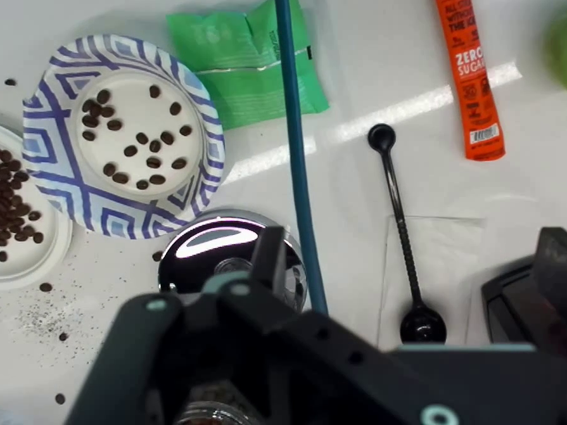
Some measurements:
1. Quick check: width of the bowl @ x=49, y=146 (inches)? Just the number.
5.6
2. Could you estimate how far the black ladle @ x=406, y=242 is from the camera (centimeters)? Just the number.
39.2
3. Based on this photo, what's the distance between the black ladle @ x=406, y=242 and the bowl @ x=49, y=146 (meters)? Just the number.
0.288
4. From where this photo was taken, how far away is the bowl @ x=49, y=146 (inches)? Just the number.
13.6
